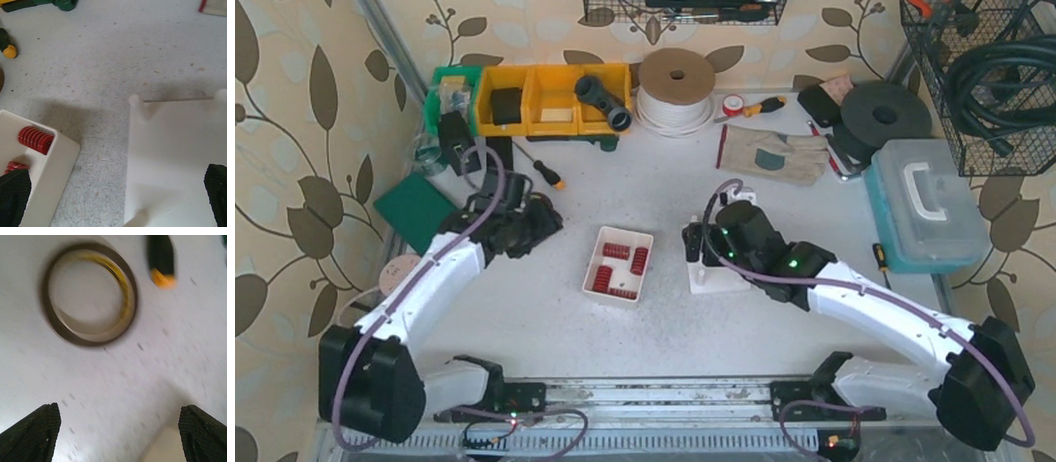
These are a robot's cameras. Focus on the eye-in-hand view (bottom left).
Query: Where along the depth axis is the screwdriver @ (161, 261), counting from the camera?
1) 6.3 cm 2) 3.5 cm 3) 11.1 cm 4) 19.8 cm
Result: 4
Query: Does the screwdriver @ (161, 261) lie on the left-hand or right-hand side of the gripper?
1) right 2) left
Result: 1
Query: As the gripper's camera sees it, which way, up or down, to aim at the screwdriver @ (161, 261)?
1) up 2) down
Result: 1
